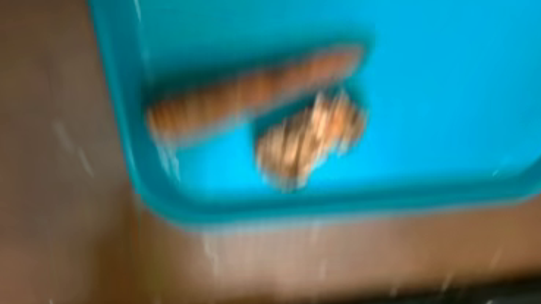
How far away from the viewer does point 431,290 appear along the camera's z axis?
394mm

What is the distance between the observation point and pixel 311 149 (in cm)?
27.6

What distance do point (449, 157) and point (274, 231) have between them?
0.132 m

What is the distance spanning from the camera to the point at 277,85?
255 mm

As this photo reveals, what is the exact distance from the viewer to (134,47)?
0.837 feet

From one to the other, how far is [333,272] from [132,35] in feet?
0.735

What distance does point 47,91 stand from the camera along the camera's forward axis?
0.267 meters

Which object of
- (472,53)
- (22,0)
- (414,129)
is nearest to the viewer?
(22,0)

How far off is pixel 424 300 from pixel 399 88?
0.656 ft

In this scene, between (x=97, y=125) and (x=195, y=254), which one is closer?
(x=97, y=125)

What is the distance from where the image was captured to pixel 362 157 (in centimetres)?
30.8

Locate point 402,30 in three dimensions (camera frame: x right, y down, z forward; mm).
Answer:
(75, -69, 265)

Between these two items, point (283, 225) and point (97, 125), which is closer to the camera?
point (97, 125)

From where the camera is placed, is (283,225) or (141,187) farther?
(283,225)

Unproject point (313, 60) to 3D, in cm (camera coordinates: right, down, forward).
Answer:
(2.3, -4.8, 25.7)

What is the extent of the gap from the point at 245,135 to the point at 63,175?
0.108m

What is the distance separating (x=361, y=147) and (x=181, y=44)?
0.412 feet

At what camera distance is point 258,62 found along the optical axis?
266 mm

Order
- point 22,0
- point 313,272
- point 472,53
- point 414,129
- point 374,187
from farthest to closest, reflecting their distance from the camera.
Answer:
point 313,272 → point 374,187 → point 414,129 → point 472,53 → point 22,0

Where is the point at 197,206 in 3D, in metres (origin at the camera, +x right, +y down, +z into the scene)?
(-0.045, 0.035, 0.307)

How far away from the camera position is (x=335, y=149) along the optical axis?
302 millimetres

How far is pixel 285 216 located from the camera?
31.0 centimetres

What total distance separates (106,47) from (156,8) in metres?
0.031
